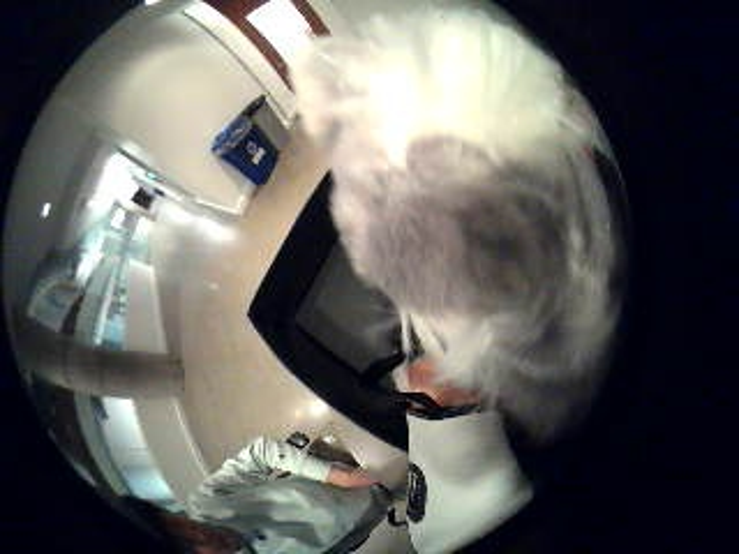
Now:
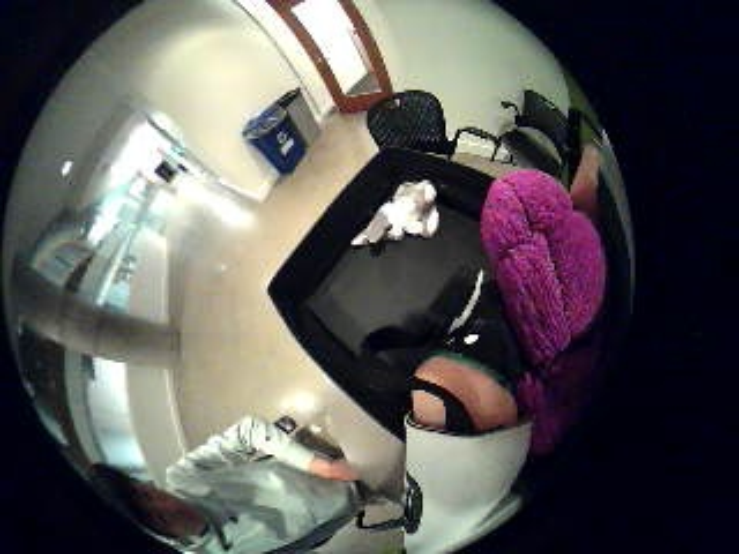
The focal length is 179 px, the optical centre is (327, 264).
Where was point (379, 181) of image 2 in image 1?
moved
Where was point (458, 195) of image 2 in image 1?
moved
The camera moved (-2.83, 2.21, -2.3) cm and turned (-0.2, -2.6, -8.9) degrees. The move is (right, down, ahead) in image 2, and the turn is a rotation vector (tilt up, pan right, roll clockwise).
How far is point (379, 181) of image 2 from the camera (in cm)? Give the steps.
Match in image 1: it moved, so can't triangulate
Depth by eye ~ 36.6 cm
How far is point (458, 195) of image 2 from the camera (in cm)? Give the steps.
Match in image 1: it moved, so can't triangulate
Depth by eye ~ 28.6 cm
